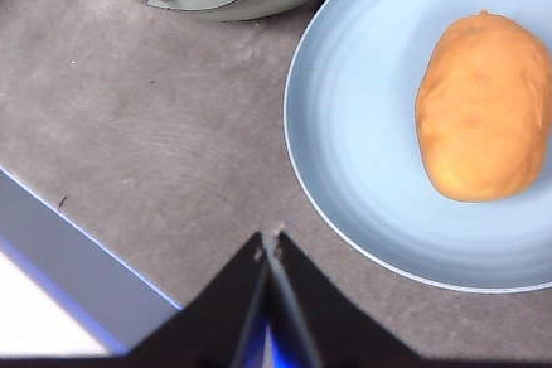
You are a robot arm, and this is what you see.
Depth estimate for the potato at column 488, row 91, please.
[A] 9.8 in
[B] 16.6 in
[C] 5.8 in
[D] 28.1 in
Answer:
A
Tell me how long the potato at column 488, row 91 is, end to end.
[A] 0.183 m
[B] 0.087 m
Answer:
B
